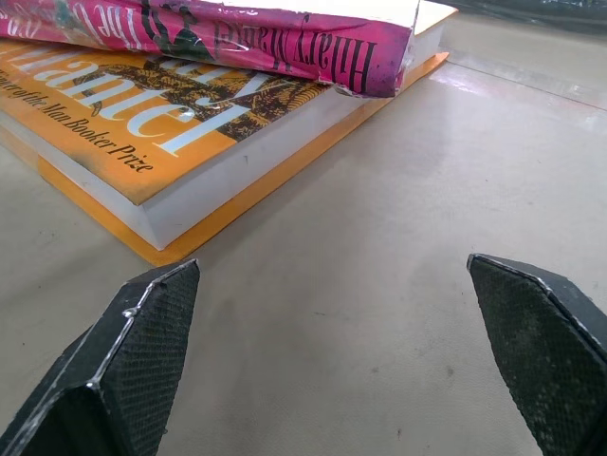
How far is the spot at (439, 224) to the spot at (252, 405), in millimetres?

They're about 90mm apart.

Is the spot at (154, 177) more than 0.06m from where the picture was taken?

Yep

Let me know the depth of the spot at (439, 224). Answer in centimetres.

14cm from the camera.

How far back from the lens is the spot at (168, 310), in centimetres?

It's about 8cm away.

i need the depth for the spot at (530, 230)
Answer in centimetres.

It's 14cm away.

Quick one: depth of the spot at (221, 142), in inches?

Close to 5in.

